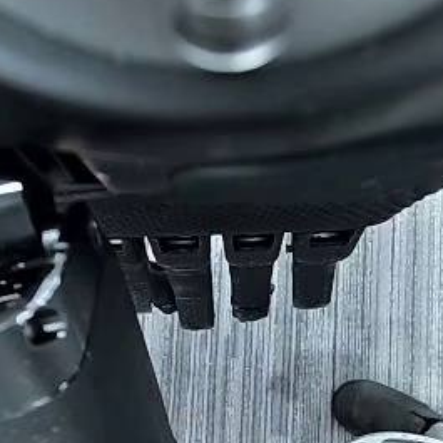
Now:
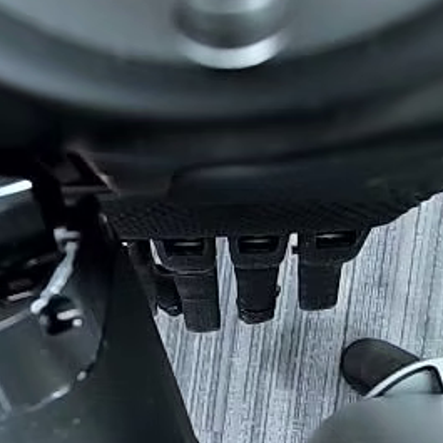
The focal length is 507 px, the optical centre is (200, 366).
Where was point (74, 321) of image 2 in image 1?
moved
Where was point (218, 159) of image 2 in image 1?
on the gripper
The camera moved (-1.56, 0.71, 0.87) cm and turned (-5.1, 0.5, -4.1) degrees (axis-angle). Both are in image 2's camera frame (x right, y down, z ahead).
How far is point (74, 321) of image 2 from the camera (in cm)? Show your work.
In image 1: it moved, so can't triangulate
Depth ≈ 6.2 cm
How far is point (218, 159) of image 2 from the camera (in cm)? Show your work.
In image 1: it moves with the camera, so can't triangulate
Depth ≈ 5.8 cm
